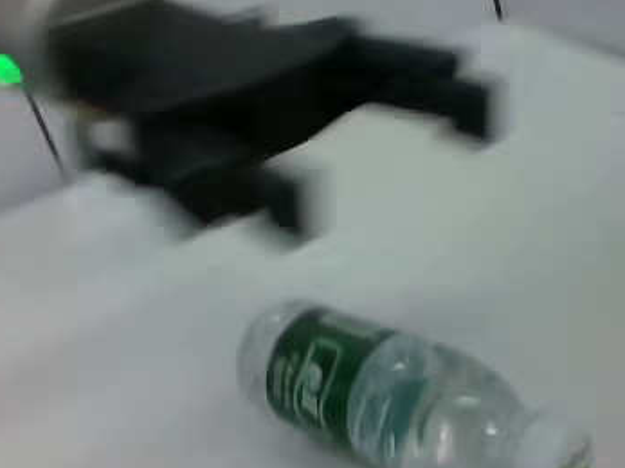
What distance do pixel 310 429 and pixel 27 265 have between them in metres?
0.365

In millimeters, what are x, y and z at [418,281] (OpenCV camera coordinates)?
(61, 28, 623)

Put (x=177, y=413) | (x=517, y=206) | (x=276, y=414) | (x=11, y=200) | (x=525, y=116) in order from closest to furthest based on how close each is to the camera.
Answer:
(x=276, y=414)
(x=177, y=413)
(x=517, y=206)
(x=525, y=116)
(x=11, y=200)

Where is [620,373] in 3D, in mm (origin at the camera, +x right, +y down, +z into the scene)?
(143, 65, 501)

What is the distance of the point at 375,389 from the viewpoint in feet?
1.465

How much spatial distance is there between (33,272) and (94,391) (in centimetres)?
17.9

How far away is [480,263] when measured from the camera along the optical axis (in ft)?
2.038

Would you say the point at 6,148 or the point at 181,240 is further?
the point at 6,148

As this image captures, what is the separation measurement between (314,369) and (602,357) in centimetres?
14.7

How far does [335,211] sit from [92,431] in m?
0.226

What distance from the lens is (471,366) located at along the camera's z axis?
17.58 inches

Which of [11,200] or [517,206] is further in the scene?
[11,200]

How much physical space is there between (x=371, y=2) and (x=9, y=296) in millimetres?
394

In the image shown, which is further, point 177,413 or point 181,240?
point 181,240

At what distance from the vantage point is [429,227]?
0.673m

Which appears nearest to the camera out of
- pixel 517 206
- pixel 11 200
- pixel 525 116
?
pixel 517 206

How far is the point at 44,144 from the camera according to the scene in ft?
2.940

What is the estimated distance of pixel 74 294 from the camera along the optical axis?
728 mm

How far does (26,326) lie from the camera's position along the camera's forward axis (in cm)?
70.5

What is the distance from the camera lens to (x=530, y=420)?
1.390 ft

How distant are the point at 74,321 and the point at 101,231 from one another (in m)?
0.120

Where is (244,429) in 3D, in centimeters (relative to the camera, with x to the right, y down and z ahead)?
(-3.4, 9.7, 55.0)

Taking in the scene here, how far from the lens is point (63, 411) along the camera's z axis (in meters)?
0.610
